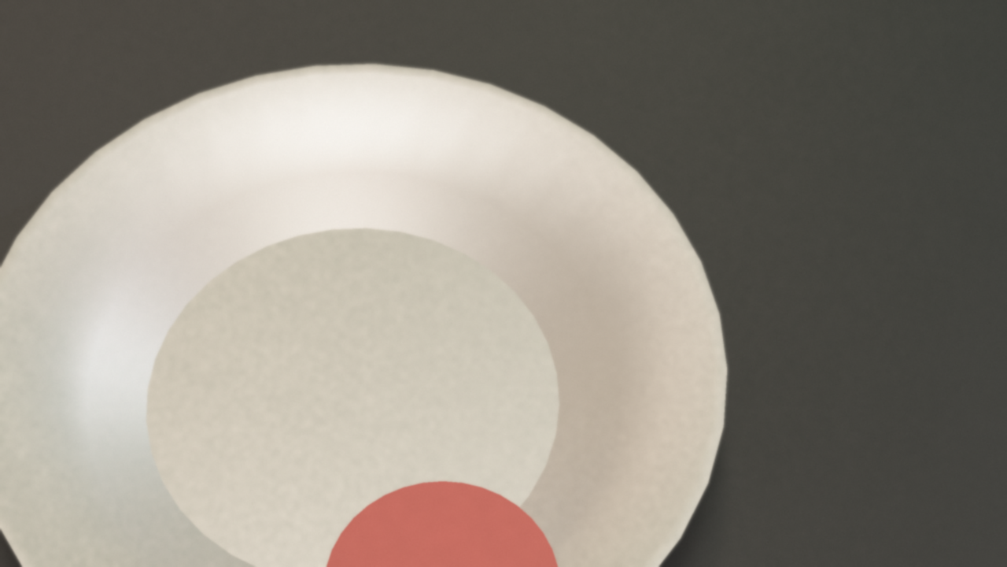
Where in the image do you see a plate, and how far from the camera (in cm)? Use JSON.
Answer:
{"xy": [351, 330], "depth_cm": 47.6}

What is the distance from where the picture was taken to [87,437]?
1.481ft

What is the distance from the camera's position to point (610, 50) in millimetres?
530

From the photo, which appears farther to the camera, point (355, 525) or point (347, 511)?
point (347, 511)

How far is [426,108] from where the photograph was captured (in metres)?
0.495

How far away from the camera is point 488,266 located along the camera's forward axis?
0.487 metres

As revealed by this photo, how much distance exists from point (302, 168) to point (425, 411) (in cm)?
7.1

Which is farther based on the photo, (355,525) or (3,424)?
(3,424)

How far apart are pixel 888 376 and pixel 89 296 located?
188 mm

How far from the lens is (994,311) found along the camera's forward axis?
0.488 m

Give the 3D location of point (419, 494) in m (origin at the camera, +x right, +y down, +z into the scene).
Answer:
(-0.011, 0.027, 0.262)

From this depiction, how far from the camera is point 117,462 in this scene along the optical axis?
0.451 m

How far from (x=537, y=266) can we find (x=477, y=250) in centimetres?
1.6

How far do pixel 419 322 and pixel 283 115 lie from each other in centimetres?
6.3

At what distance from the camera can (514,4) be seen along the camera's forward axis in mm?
538

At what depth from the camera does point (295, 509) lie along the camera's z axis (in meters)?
0.450

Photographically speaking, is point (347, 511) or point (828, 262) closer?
point (347, 511)

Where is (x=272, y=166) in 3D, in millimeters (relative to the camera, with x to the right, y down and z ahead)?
(-56, -28, 492)
